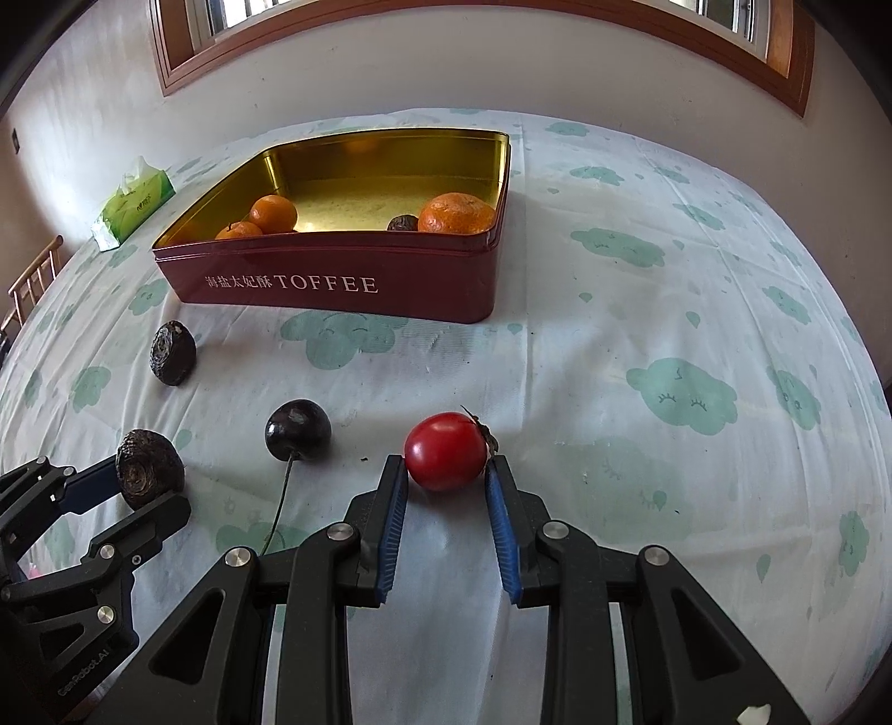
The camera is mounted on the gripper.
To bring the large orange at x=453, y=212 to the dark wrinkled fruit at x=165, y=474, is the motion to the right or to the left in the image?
left
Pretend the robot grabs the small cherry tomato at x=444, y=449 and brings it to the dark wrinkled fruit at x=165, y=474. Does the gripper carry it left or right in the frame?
left
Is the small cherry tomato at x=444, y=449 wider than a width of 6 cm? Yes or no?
no
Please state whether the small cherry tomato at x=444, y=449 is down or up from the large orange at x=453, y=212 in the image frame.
down
